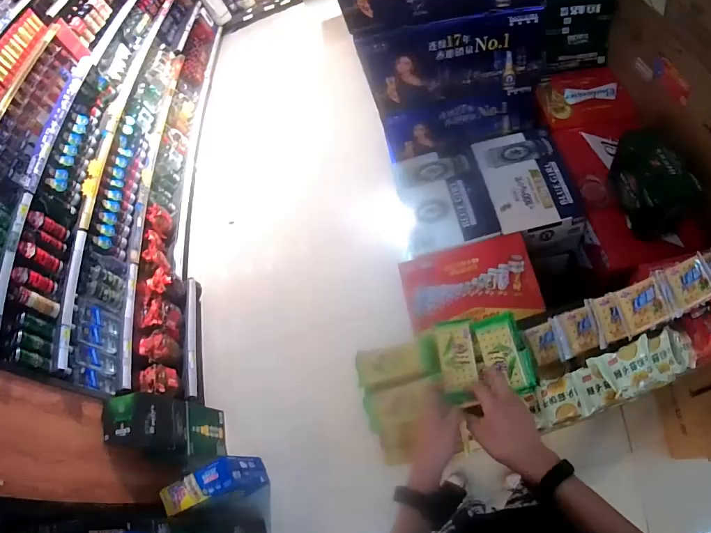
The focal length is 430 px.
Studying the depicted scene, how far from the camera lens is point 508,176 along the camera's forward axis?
0.931 metres

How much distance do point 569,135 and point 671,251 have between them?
393mm

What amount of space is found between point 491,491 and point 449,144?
1.151 metres

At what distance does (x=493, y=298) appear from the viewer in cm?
83.8

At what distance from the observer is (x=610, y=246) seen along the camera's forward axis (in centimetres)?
80.4

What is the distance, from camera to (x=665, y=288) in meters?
0.551

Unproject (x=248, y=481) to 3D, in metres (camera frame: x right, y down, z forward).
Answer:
(-0.443, 0.819, 1.484)

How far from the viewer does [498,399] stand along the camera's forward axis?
0.525 meters

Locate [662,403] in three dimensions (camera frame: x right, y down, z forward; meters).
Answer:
(1.074, 0.463, 1.163)

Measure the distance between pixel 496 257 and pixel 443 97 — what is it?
364 mm

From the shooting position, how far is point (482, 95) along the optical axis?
857 millimetres

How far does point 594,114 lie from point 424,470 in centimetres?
99.0

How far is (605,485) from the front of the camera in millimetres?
1221

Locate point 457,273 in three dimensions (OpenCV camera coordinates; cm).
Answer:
(20.8, 1.3, 86.5)

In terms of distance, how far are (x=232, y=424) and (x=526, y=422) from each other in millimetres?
1642

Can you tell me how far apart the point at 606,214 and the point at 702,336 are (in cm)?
37.5

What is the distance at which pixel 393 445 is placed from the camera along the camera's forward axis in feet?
2.218

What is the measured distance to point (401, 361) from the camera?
27.55 inches
